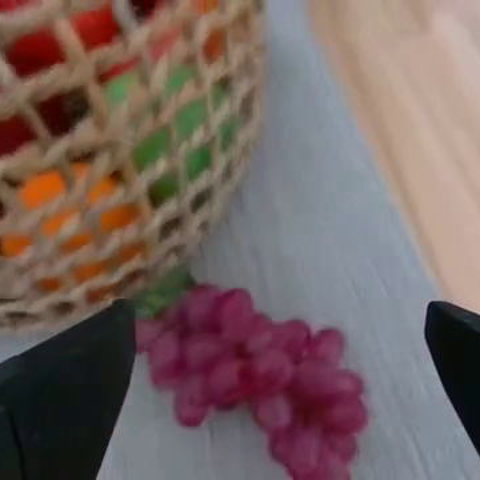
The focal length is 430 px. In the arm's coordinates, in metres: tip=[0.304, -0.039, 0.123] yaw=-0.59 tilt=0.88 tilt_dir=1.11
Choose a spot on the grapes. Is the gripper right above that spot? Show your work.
Grapes: pixel (256, 367)
Spot straight below the gripper: (305, 387)
Offset right in the picture ≈ -0.019 m
Offset up in the picture ≈ 0.007 m
Picture right, in the arm's axes = (cos(yaw), sin(yaw)) = (cos(-0.59), sin(-0.59)) = (0.831, -0.556)
Picture up, in the arm's axes = (-sin(yaw), cos(yaw)) = (0.556, 0.831)
Move = offset right × picture right + offset up × picture up = -0.019 × (0.831, -0.556) + 0.007 × (0.556, 0.831) = (-0.012, 0.016) m
Goal = tip + move = (0.304, -0.039) + (-0.012, 0.016) = (0.292, -0.023) m
Distance to move = √((-0.012)² + 0.016²) = 0.02000 m
Lined up (within 0.02 m)? 0.02000 ≥ 0.02, so no
